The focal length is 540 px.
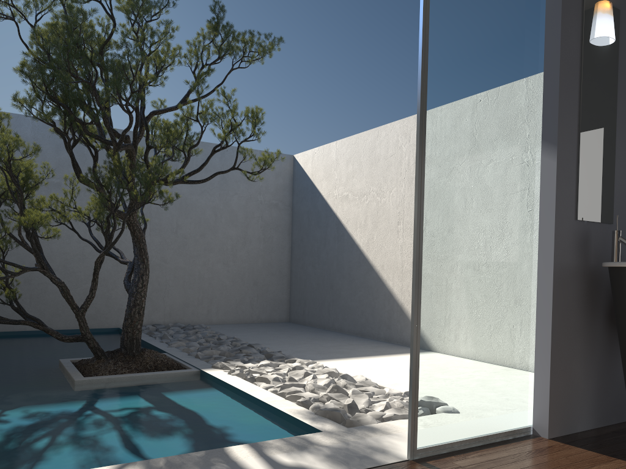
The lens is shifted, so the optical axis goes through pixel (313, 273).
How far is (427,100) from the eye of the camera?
2579mm

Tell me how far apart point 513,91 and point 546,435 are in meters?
1.88

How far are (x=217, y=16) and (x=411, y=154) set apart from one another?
112 inches

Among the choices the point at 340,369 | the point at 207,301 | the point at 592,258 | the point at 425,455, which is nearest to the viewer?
the point at 425,455

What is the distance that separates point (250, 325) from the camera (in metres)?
8.22

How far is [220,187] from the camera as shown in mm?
8261

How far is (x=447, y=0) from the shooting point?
8.70 ft

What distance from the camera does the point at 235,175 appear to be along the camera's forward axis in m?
8.37

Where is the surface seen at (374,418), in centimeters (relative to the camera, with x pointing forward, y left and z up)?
(322, -37, -86)

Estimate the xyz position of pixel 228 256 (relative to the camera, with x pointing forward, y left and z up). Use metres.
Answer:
(8.35, 1.31, 0.27)

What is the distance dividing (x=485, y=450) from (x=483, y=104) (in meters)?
1.77

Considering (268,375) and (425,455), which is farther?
(268,375)

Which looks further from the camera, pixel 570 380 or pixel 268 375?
pixel 268 375

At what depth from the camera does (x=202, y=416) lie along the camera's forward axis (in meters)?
3.42

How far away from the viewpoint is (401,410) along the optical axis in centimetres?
339

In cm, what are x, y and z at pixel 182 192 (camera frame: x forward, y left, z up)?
(795, 192, 120)

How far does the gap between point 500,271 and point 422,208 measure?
2.14ft

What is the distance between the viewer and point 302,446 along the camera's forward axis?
2.75m

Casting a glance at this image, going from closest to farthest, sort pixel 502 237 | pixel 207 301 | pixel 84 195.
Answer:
1. pixel 502 237
2. pixel 84 195
3. pixel 207 301

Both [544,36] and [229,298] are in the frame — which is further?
[229,298]

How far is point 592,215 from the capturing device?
10.2 feet

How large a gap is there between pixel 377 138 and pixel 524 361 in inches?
181

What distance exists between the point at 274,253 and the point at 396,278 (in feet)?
8.91
